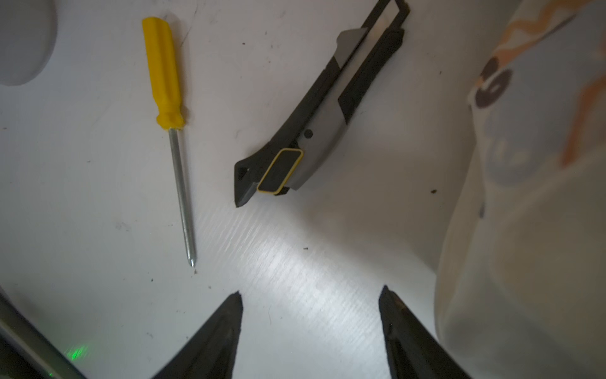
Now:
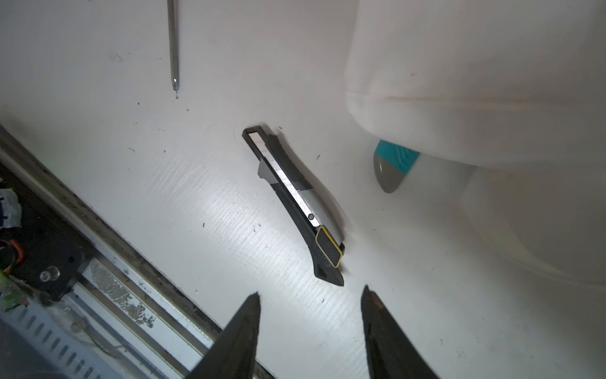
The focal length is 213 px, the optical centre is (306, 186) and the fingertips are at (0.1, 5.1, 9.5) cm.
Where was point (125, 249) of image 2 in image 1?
out of view
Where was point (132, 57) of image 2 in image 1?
[139, 225]
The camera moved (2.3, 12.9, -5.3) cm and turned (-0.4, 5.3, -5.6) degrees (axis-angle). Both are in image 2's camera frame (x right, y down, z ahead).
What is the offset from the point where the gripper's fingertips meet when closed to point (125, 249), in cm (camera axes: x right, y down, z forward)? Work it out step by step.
Match in image 1: out of view, so can't triangulate
Depth ~ 21.4 cm
Right of the camera ~ -18.3 cm
Down from the camera ~ 6.0 cm
Offset = (right, down, depth) - fingertips = (-18.3, 6.0, 21.4) - (0.1, 5.1, 9.5) = (-18.4, 0.9, 11.9) cm
Would closing now pinch that exact spot? no
